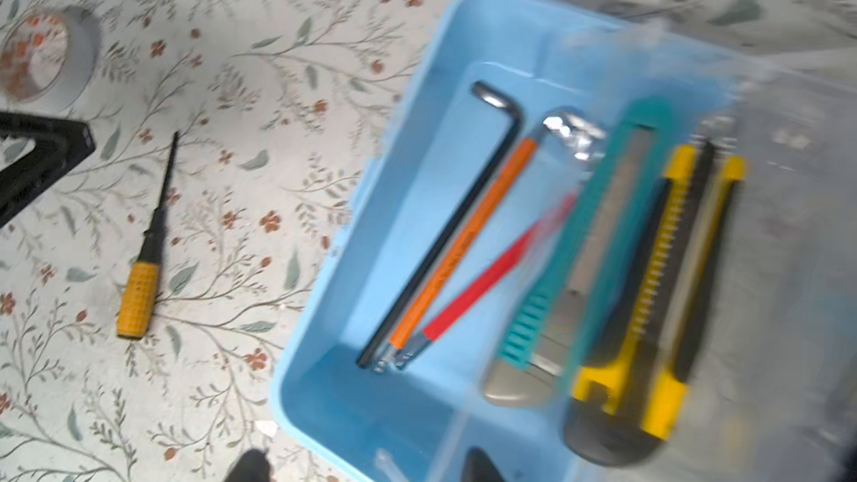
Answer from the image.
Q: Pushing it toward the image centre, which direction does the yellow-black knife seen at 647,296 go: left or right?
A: left
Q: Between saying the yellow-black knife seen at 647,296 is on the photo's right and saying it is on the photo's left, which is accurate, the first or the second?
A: the first
